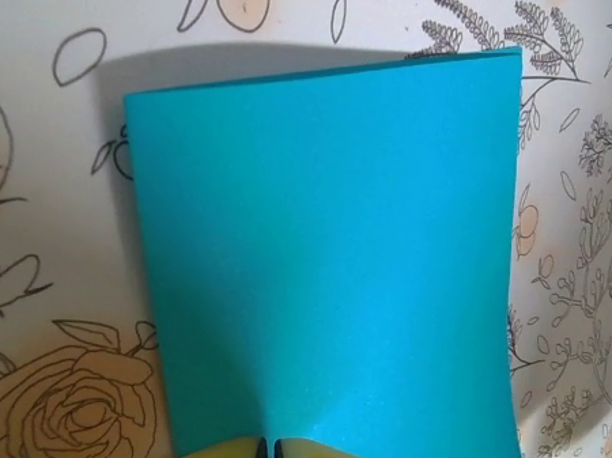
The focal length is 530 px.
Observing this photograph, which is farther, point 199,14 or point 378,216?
point 378,216

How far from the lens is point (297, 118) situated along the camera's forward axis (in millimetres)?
84

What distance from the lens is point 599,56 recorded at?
6.02 inches

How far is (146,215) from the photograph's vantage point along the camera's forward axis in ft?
0.231

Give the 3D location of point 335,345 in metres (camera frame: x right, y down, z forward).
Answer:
(0.005, 0.022, 0.100)

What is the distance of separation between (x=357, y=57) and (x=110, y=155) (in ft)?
0.154

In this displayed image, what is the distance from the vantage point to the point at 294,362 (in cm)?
9.3

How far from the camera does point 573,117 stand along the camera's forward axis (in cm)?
15.0

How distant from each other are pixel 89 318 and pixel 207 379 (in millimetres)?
22

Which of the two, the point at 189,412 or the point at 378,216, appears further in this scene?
the point at 378,216

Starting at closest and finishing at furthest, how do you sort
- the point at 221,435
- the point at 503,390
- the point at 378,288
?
the point at 221,435, the point at 378,288, the point at 503,390

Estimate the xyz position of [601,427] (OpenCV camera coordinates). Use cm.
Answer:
(11.8, 7.9, 21.5)

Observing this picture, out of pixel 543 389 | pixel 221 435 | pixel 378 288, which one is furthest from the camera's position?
pixel 543 389

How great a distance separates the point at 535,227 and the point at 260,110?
0.096m

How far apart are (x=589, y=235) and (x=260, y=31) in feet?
0.444

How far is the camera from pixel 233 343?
0.083 m

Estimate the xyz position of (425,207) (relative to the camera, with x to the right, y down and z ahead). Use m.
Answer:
(0.024, -0.004, 0.109)

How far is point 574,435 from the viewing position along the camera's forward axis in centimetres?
19.7

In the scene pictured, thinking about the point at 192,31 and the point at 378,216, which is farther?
the point at 378,216

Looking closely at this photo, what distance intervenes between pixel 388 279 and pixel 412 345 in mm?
20

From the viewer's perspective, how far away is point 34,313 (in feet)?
0.206

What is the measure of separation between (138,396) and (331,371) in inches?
1.54

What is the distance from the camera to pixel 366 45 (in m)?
0.094
